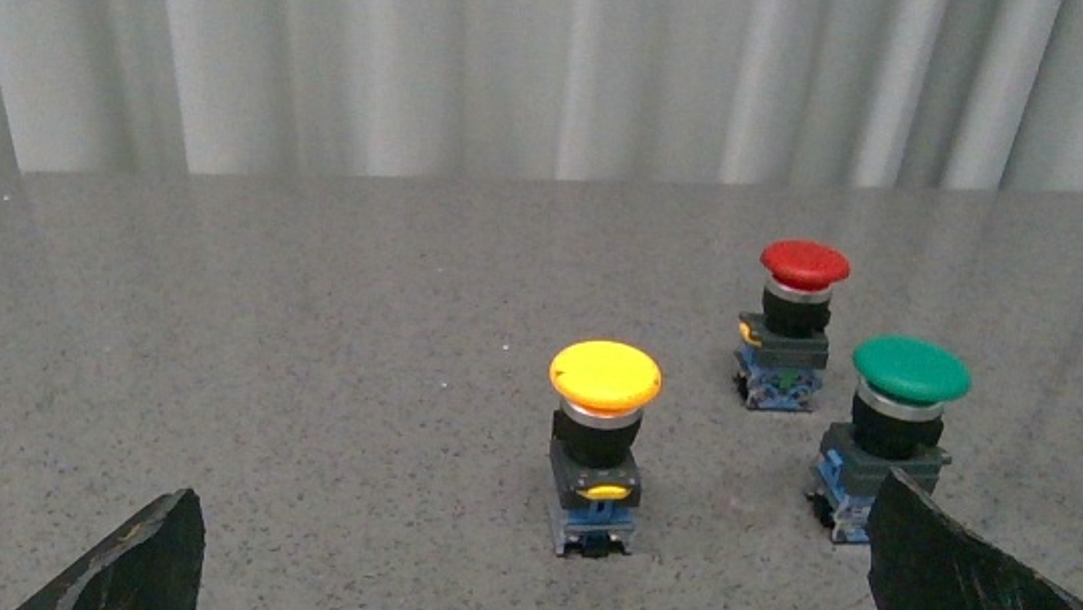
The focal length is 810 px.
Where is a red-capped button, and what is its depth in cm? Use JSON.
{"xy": [805, 265], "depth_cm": 35.6}
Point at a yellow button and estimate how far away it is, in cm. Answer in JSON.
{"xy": [603, 376], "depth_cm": 27.9}
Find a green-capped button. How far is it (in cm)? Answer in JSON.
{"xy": [908, 368], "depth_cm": 28.7}
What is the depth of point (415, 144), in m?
0.685
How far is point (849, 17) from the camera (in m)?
0.648
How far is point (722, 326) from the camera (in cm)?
46.6
